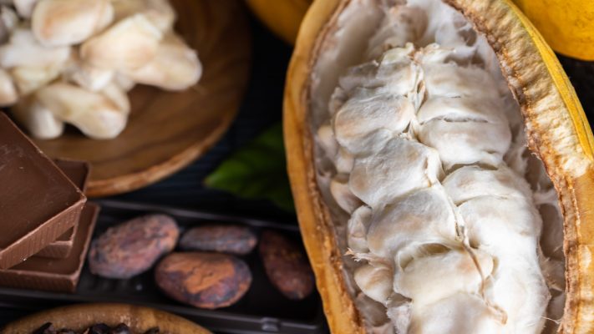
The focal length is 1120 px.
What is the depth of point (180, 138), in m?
0.311
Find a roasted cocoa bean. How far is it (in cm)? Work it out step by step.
Pixel: (203, 279)
Edges: (154, 275), (250, 282)
Size in pixels = sqrt((250 - 154)^2 + (282 - 275)^2) = 96 px
Physical size: about 2.5 cm
Distance from the camera = focal length * physical size / size in pixels = 1120 * 2.5 / 96 = 29.2 cm
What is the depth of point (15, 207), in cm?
25.4
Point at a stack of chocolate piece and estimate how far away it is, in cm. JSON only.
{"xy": [7, 208], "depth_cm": 25.4}
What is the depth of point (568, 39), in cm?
26.8
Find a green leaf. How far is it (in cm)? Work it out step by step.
Pixel: (256, 170)
Edges: (207, 186), (286, 161)
Size in pixels = sqrt((286 - 207)^2 + (186 - 161)^2) = 83 px
Physical size: about 2.4 cm
Distance from the camera = focal length * physical size / size in pixels = 1120 * 2.4 / 83 = 32.4 cm
